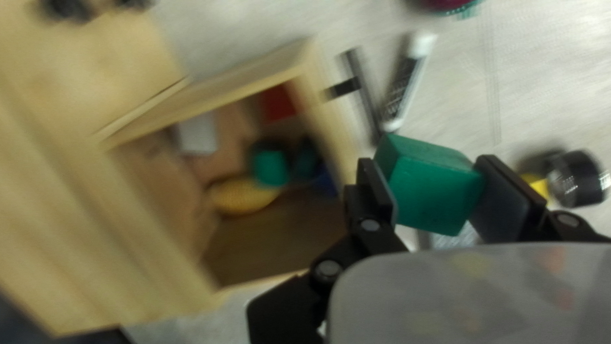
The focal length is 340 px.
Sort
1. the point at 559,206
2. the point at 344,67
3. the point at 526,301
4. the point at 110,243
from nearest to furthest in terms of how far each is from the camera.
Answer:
the point at 526,301 → the point at 110,243 → the point at 344,67 → the point at 559,206

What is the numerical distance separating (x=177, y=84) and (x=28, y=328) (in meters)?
0.53

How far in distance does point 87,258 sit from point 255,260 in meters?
0.13

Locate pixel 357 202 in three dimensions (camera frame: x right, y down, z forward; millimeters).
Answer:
(22, 10, 138)

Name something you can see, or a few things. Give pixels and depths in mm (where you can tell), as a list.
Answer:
- open drawer (333,121)
- green block (433,185): 142 mm

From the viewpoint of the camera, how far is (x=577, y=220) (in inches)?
4.68

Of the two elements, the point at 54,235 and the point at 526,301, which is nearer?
the point at 526,301

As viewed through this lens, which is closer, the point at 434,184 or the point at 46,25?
the point at 434,184

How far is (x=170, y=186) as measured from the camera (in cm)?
32.9

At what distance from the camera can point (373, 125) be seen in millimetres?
273

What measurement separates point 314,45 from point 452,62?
129 mm

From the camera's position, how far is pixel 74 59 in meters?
0.22

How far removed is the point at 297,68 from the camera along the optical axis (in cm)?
19.1

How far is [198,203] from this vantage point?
1.198 ft

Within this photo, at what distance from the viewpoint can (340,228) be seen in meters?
0.30

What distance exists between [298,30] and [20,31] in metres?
0.21

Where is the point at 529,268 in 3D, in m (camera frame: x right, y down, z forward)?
(0.053, 0.021, 0.080)

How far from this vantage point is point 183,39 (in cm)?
33.9
